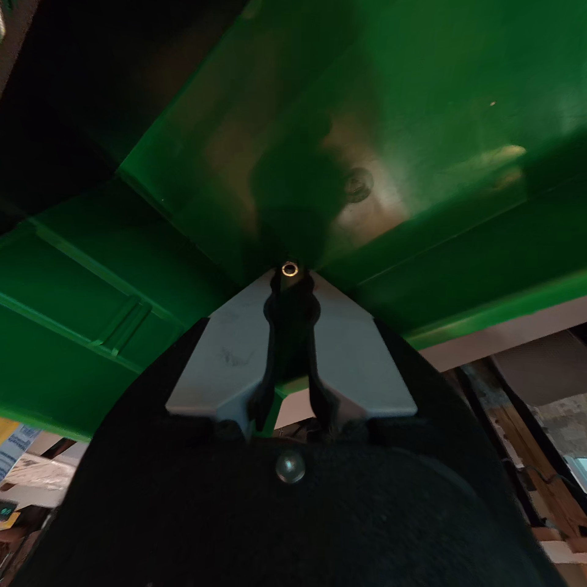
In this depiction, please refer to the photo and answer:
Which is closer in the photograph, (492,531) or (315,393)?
(492,531)

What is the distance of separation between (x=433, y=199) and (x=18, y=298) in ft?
0.56

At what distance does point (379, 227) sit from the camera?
5.31 inches

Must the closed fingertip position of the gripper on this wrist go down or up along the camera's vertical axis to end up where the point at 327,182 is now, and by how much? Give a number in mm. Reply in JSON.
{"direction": "up", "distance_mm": 40}

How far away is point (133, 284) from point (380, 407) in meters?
0.11

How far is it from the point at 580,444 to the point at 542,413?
0.79 m

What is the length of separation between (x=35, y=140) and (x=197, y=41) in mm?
61

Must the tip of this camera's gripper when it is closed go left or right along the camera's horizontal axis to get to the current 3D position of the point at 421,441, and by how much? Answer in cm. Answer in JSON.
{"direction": "right", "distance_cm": 3.0}

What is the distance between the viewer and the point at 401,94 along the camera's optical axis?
9.8cm

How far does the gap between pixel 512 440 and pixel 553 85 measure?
7.269 ft

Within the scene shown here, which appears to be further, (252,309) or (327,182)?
(327,182)

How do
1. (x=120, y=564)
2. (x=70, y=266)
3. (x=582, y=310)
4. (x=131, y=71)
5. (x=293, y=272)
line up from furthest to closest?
(x=582, y=310) > (x=293, y=272) > (x=70, y=266) > (x=131, y=71) > (x=120, y=564)

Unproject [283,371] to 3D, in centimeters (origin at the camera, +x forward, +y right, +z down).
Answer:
(15.4, -0.6, 4.9)

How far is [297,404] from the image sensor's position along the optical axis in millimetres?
274

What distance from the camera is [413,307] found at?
0.13m

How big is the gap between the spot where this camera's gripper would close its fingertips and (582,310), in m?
0.20

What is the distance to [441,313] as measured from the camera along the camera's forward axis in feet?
0.38

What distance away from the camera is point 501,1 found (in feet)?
0.27

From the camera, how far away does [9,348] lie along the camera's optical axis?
73 mm

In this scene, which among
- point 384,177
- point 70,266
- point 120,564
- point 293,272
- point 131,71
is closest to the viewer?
point 120,564

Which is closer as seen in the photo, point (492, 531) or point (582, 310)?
point (492, 531)

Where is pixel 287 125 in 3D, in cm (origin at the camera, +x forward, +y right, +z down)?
(10.6, -0.3, -7.3)

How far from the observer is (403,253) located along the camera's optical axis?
0.472ft

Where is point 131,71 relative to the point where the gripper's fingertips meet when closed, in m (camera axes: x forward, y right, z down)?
(-0.083, -0.045, -0.048)

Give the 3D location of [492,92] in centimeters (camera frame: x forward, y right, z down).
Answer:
(9.6, 7.8, -7.8)

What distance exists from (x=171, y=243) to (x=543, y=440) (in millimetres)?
1753

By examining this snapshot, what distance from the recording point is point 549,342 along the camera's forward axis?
0.913 ft
